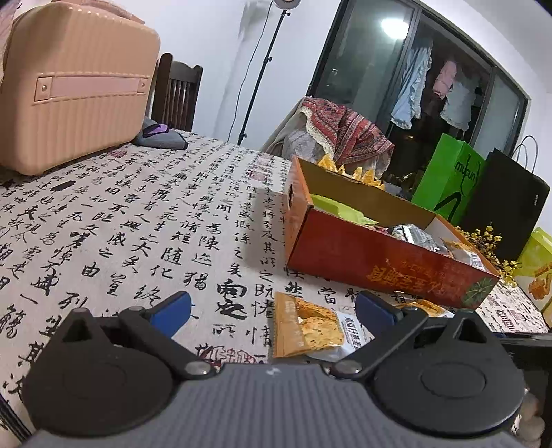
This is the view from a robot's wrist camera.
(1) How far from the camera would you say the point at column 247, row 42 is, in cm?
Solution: roughly 143.9 centimetres
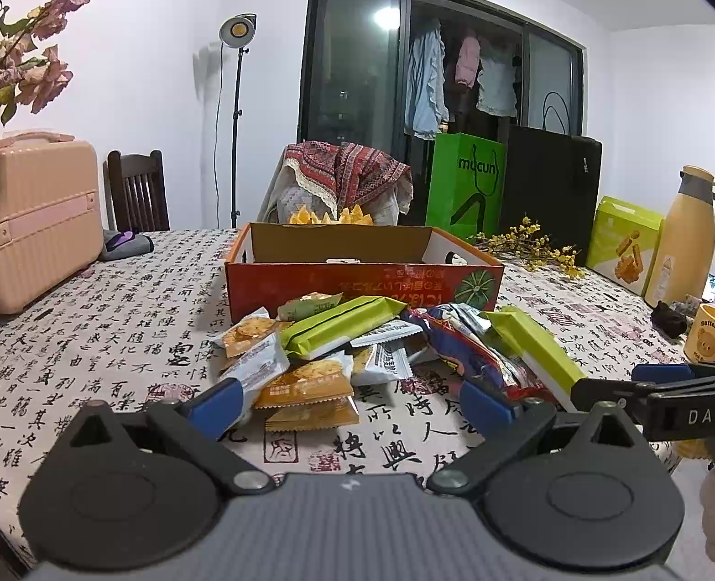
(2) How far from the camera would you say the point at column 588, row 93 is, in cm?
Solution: roughly 208.1 centimetres
